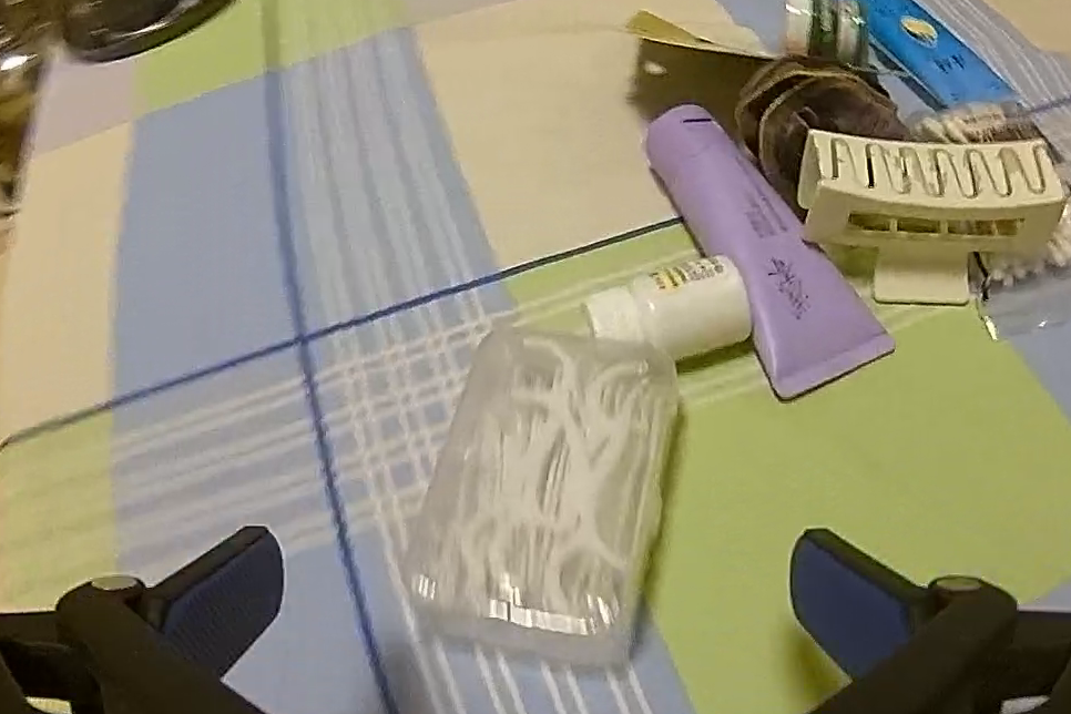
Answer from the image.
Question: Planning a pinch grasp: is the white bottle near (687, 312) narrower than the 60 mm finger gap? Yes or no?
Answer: yes

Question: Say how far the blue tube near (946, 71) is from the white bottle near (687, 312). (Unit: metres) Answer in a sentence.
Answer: The actual distance between the blue tube near (946, 71) and the white bottle near (687, 312) is close to 0.182 m.

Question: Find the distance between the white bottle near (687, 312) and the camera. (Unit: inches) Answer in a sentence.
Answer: Measured from the camera, the white bottle near (687, 312) is 9.1 in away.

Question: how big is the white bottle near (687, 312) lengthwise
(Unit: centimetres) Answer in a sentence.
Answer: From one end to the other, the white bottle near (687, 312) is roughly 4.5 cm.

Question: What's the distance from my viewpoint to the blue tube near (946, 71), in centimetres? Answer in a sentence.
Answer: From the lens, the blue tube near (946, 71) is about 30.5 cm away.

